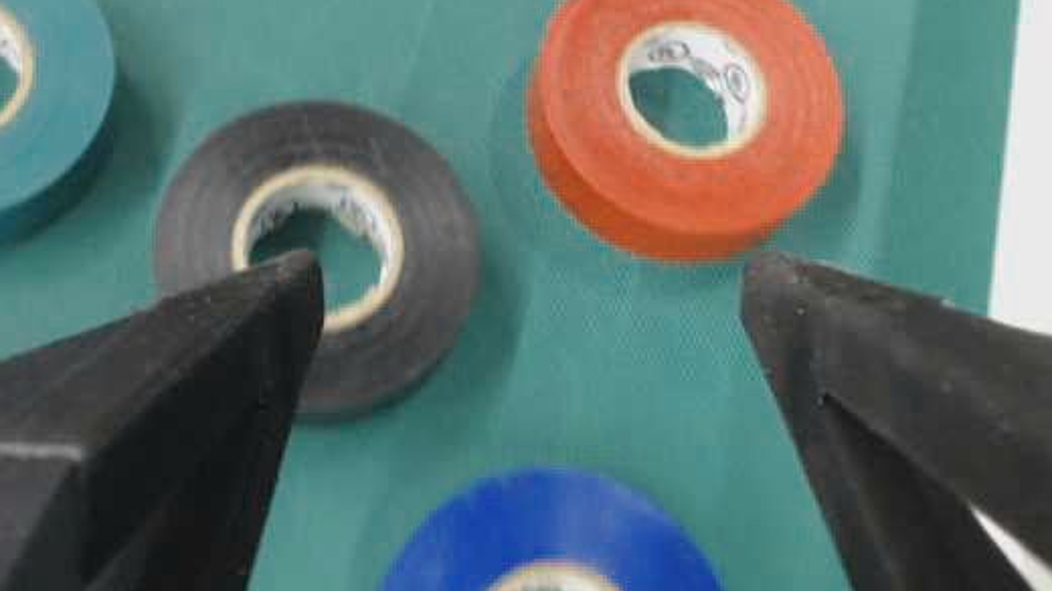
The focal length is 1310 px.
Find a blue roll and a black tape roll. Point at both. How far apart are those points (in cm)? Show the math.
Blue roll: pixel (571, 537), depth ≈ 26.7 cm
Black tape roll: pixel (340, 158), depth ≈ 29.2 cm
Gap in the image plane ≈ 9.3 cm
Depth gap = 29.2 - 26.7 = 2.5 cm
Straight-line distance = sqrt(gap in the image plane^2 + depth gap^2) = sqrt(9.3^2 + 2.5^2) = 9.6 cm
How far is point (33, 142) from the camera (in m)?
0.285
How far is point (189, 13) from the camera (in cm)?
32.2
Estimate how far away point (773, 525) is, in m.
0.292
